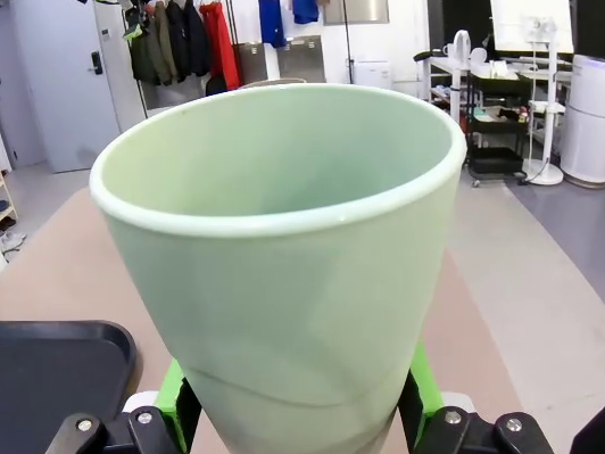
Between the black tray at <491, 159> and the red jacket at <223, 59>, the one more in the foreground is the black tray.
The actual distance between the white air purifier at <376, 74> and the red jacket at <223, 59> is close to 1385 millimetres.
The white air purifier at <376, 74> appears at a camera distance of 3481 millimetres.
